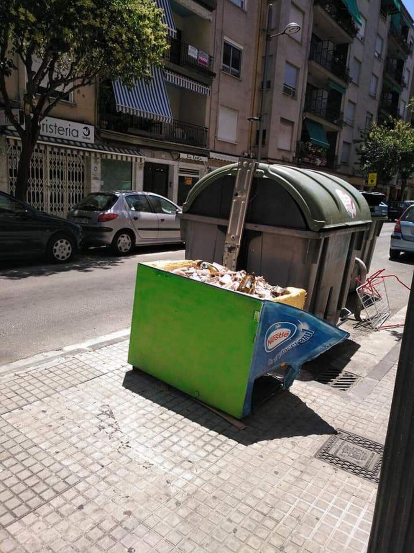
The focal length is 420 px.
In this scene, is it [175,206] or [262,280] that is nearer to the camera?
[262,280]

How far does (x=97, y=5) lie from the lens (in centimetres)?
920

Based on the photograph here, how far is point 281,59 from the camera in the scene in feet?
83.9

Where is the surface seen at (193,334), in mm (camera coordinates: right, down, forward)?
(-111, 486, 3539)

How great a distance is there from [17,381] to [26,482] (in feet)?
4.56

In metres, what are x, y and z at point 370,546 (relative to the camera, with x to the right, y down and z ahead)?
(0.60, 1.00, 1.55)

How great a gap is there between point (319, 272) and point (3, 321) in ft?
13.4

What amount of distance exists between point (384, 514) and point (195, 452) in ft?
5.64

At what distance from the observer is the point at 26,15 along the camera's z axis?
8586 millimetres

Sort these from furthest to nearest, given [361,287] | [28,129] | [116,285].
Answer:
[28,129] > [116,285] > [361,287]

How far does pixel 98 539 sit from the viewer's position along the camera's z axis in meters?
2.22

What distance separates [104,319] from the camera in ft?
19.3

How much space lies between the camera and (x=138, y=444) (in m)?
3.02

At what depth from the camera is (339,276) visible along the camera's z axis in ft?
17.2

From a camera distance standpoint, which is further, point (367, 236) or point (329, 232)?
point (367, 236)

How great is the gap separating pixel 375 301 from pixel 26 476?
18.5 ft

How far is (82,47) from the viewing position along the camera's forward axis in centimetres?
987

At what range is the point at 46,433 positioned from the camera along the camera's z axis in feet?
10.1

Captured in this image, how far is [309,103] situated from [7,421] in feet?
106

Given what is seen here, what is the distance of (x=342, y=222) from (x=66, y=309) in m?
4.05

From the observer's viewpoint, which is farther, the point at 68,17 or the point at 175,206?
the point at 175,206

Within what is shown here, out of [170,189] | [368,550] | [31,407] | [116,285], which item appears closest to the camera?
[368,550]

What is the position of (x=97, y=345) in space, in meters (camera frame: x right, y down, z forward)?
(-1.26, 0.79, 4.83)
